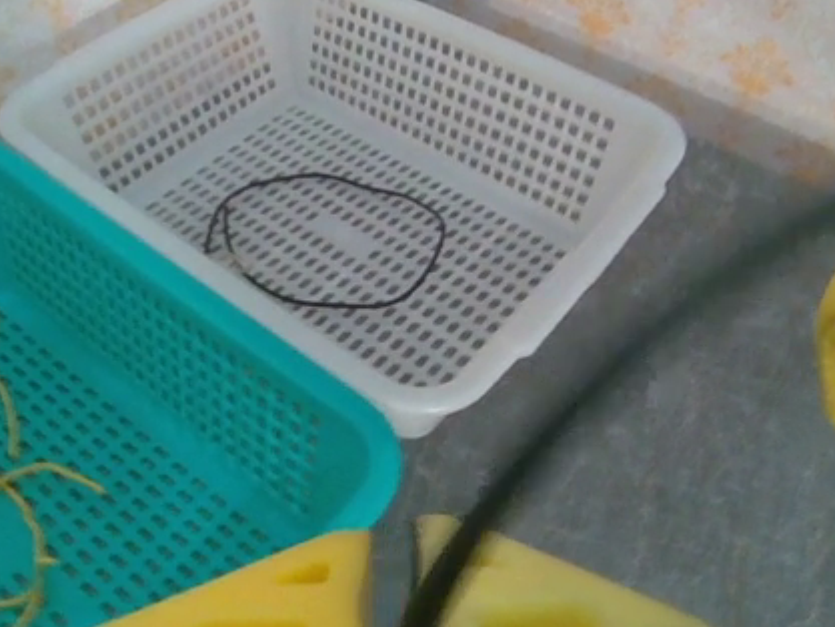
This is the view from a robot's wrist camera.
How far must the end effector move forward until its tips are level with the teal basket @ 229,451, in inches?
10.4 in
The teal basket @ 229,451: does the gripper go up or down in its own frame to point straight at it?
down
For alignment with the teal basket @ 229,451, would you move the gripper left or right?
left
